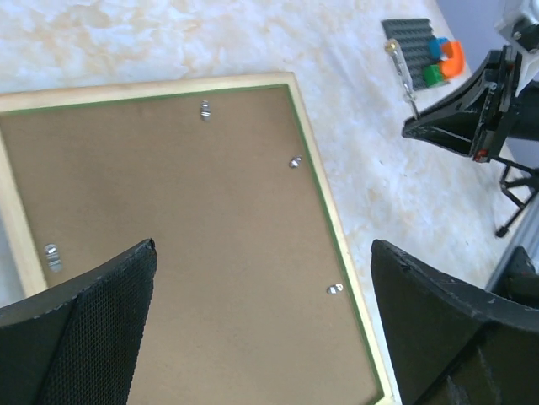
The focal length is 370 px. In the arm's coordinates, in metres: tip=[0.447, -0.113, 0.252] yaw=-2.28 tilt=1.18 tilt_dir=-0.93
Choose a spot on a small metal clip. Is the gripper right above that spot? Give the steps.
Small metal clip: at (51, 249)
Where the gripper would land: (148, 276)
Error right in the image ≈ -0.083 m
Error up in the image ≈ 0.020 m
Image right, in the arm's axes = (cos(yaw), sin(yaw)) = (cos(-2.28), sin(-2.28)) = (-0.651, -0.759)
Image up, in the arm's axes = (-sin(yaw), cos(yaw)) = (0.759, -0.651)
Move = error right × image right + error up × image up = -0.083 × (-0.651, -0.759) + 0.020 × (0.759, -0.651) = (0.069, 0.050) m
New position = tip + move = (0.447, -0.113) + (0.069, 0.050) = (0.516, -0.063) m
Distance to move = √(0.069² + 0.050²) = 0.085 m
Lined up (within 0.02 m)? 0.085 ≥ 0.02, so no
